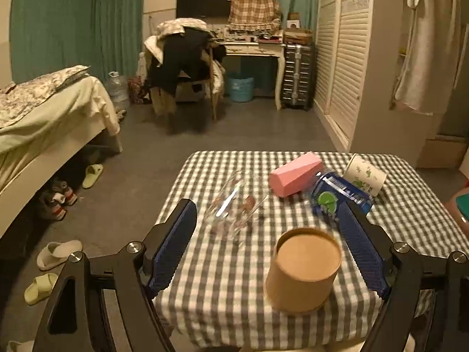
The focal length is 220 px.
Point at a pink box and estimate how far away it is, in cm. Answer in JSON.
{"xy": [294, 176], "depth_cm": 39.2}
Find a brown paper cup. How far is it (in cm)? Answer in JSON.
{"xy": [306, 261], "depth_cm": 20.3}
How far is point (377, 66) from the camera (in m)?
1.076
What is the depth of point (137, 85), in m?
2.292
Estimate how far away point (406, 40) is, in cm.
100.3
